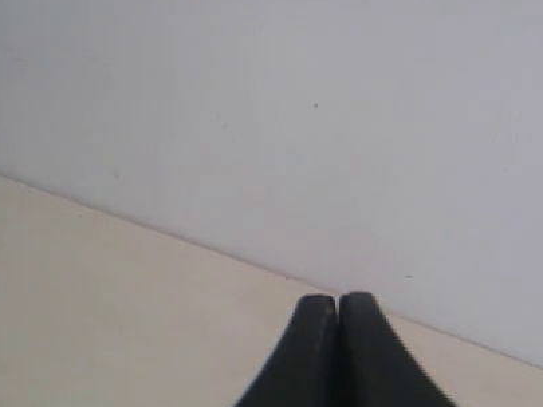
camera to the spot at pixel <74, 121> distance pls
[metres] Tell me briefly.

Relative to the camera, the spot at pixel <74, 121> sits at a depth of 0.550 metres.

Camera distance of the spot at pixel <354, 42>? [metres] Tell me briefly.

The camera is separated from the spot at pixel <354, 42> by 0.412 metres.

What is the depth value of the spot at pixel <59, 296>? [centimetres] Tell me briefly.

The spot at pixel <59, 296> has a depth from the camera of 51.5 centimetres.

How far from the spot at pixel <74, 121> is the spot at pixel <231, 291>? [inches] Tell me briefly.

The spot at pixel <231, 291> and the spot at pixel <74, 121> are 7.4 inches apart.

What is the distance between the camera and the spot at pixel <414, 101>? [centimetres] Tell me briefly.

The estimated depth of the spot at pixel <414, 101> from the camera is 41.9 centimetres.

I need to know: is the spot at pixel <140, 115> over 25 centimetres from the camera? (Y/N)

Y

